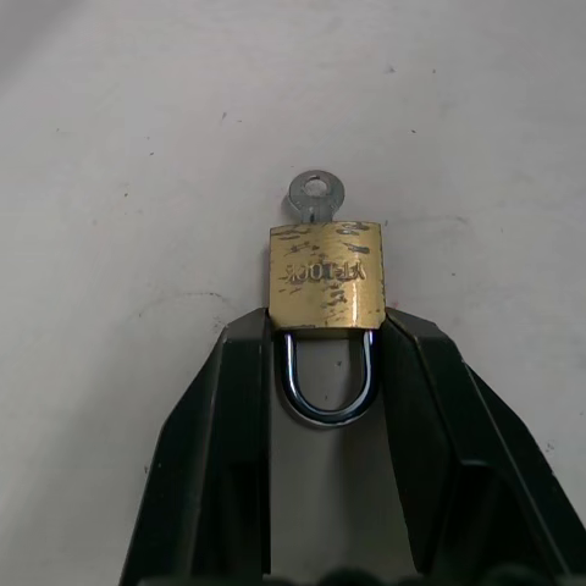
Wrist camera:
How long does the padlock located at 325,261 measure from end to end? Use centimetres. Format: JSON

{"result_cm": 5.4}

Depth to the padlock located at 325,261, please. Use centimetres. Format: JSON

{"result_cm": 9.3}

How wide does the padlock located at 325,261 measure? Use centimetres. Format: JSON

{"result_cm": 2.2}

